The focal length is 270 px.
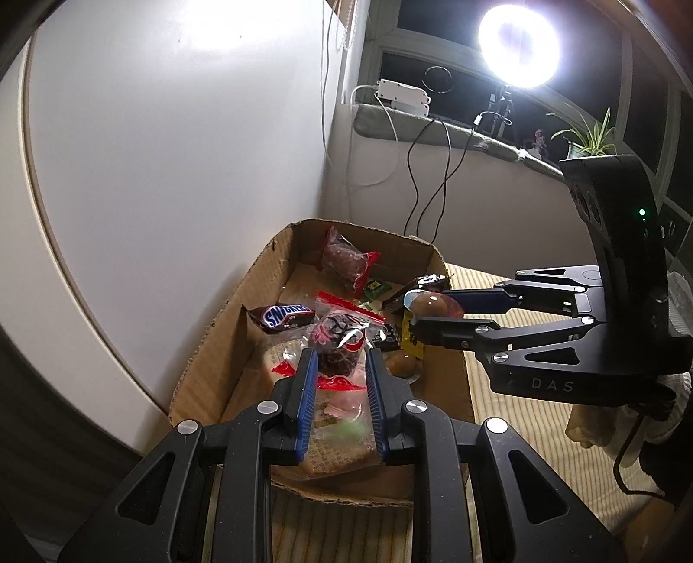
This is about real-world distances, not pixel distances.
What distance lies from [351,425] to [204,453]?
0.329ft

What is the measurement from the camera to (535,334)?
0.10 meters

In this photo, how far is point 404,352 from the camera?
228 mm

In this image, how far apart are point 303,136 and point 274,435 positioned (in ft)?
1.35

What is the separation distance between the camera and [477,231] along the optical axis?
2.088ft

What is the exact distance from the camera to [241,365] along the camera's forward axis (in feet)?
0.65

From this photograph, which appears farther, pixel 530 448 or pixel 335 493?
pixel 335 493

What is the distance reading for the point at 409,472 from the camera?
151 millimetres

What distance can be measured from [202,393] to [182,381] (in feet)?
0.07

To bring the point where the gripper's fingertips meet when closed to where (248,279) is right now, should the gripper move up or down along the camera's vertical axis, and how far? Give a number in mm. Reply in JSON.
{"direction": "up", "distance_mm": 40}

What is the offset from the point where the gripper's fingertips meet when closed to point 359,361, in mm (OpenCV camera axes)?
(11, 12, 30)

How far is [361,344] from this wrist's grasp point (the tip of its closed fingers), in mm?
29

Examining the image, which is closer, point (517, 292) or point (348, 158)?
point (517, 292)

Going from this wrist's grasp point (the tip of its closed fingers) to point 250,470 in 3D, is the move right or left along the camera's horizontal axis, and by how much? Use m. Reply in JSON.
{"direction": "left", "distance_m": 0.023}

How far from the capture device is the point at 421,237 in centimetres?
68.4

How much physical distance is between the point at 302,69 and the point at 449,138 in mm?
390

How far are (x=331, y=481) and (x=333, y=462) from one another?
0.107ft

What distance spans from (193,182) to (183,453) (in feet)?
0.53

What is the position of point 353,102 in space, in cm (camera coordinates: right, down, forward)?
(2.7, -44.2, 53.0)

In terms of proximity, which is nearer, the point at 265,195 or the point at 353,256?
the point at 353,256

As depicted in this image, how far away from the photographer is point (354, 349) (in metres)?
0.15

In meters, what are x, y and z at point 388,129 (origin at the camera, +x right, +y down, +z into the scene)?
(0.107, -0.359, 0.528)

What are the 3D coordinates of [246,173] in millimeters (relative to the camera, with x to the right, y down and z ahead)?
(-92, -108, 228)

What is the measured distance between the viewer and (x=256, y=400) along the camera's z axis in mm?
182

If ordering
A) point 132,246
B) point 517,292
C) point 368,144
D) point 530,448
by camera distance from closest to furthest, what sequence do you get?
point 530,448
point 132,246
point 517,292
point 368,144

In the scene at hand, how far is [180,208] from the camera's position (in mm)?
144

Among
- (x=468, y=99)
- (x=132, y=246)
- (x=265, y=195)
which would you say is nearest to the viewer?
(x=132, y=246)
